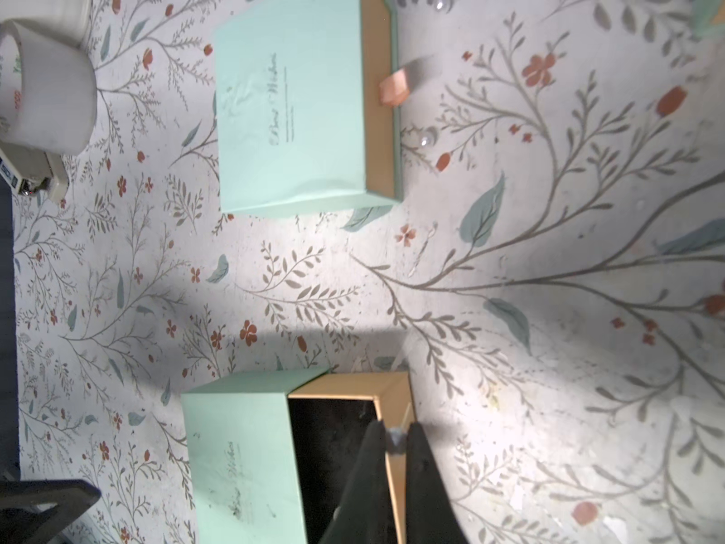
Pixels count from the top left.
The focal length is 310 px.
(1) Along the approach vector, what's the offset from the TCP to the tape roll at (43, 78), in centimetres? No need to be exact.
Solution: Approximately 23 centimetres.
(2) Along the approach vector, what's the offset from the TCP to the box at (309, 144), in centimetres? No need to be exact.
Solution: Approximately 8 centimetres.
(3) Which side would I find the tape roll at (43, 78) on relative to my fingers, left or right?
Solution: Left.
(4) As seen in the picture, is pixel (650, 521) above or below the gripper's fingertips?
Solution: Pixel (650, 521) appears below the gripper's fingertips in the picture.
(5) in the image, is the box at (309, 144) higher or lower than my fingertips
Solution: In the image, the box at (309, 144) appears higher than the fingertips.
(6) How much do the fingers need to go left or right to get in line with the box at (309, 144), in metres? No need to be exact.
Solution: About 0.04 metres to the left, I think.
